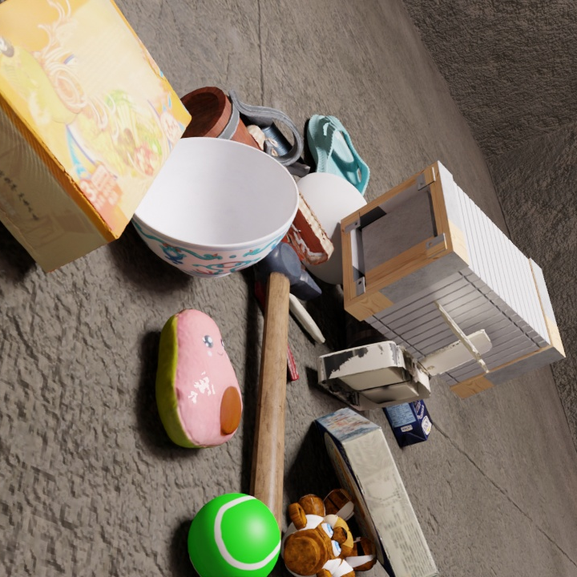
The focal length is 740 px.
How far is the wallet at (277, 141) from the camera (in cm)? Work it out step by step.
Edges: (250, 115), (297, 178)
Actual span ≈ 9.6 cm
Span in the image = √((297 − 250)² + (178 − 115)²) = 79 px
Depth = focal length × actual span / span in the image = 740 × 9.6 / 79 = 89.9 cm
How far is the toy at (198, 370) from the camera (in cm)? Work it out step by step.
Edges: (175, 313), (213, 446)
Actual span ≈ 10.6 cm
Span in the image = √((213 − 175)² + (446 − 313)²) = 138 px
Depth = focal length × actual span / span in the image = 740 × 10.6 / 138 = 56.8 cm
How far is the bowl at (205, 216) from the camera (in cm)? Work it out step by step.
Edges: (254, 148), (180, 270)
Actual span ≈ 12.2 cm
Span in the image = √((254 − 180)² + (270 − 148)²) = 143 px
Depth = focal length × actual span / span in the image = 740 × 12.2 / 143 = 63.1 cm
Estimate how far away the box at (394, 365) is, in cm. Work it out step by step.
Edges: (335, 395), (484, 329)
Actual span ≈ 18.5 cm
Span in the image = √((484 − 335)² + (395 − 329)²) = 163 px
Depth = focal length × actual span / span in the image = 740 × 18.5 / 163 = 84.0 cm
